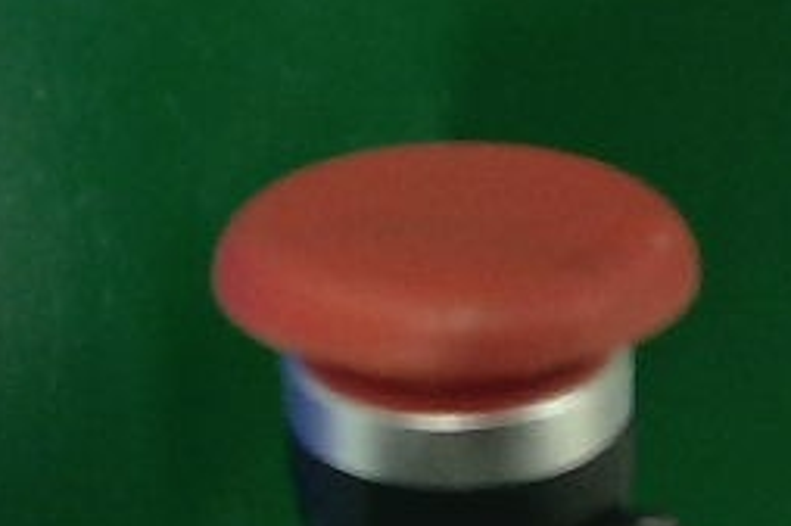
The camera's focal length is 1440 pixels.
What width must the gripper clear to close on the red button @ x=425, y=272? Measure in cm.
roughly 4.7 centimeters

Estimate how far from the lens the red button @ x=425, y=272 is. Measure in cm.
roughly 13.3 centimeters

